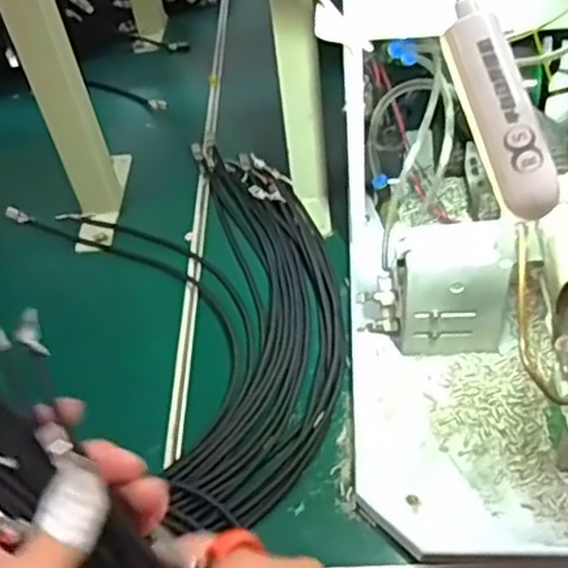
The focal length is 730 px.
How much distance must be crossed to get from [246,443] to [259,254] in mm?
172

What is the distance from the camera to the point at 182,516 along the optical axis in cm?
42.0

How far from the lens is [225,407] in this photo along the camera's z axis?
0.486 meters

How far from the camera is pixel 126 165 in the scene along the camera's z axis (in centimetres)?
68.3

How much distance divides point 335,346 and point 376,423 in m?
0.073

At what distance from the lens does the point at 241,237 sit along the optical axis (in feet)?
1.954

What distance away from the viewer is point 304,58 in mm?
522

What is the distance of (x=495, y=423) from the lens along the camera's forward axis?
0.444 meters

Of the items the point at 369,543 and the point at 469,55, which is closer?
the point at 469,55

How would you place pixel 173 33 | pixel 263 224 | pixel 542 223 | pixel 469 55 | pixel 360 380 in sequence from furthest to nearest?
pixel 173 33, pixel 263 224, pixel 360 380, pixel 542 223, pixel 469 55

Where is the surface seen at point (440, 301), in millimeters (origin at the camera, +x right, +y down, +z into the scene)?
(95, 11, 447)

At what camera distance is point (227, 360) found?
51.3cm

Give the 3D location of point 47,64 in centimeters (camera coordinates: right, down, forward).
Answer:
(-17.1, -15.9, 52.9)

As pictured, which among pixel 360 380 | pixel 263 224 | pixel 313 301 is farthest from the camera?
pixel 263 224

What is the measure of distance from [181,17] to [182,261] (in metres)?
0.425

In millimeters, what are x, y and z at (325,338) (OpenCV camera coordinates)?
(29, 38, 517)

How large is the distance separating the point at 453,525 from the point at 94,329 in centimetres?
31.4

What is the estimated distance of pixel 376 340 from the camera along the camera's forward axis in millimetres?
496

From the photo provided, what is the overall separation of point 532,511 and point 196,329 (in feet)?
0.849

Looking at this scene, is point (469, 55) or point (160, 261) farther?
point (160, 261)

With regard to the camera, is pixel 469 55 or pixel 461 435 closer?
pixel 469 55

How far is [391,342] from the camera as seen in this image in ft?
1.622

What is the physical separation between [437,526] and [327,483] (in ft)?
0.232
